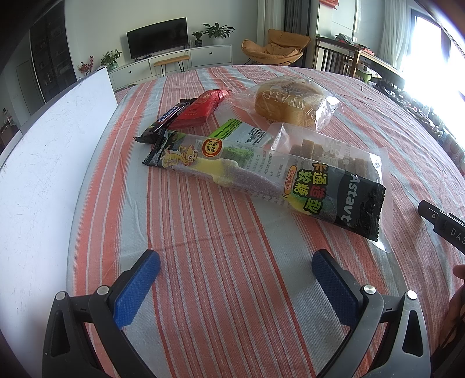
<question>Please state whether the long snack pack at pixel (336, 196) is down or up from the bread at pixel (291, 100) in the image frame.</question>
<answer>down</answer>
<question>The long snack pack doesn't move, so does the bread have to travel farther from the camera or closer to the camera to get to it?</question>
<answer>closer</answer>
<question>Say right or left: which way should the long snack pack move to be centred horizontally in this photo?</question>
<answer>left</answer>
